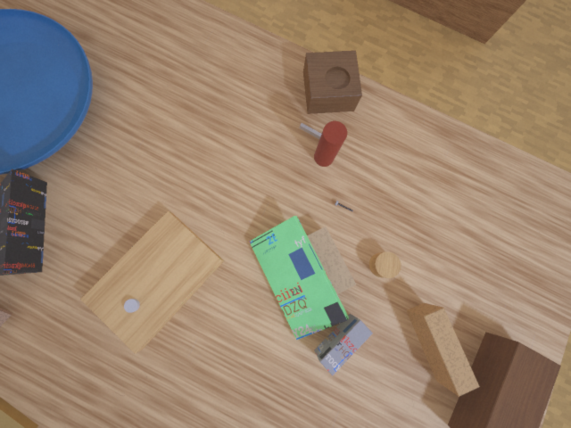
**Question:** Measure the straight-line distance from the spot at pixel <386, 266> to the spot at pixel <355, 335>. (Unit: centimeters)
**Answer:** 9.4

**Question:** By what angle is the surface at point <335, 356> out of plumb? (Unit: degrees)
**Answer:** 89

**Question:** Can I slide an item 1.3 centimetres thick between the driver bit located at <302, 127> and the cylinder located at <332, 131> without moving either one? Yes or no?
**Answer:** no

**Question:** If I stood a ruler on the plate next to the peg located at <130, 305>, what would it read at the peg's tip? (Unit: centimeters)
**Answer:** 0.6

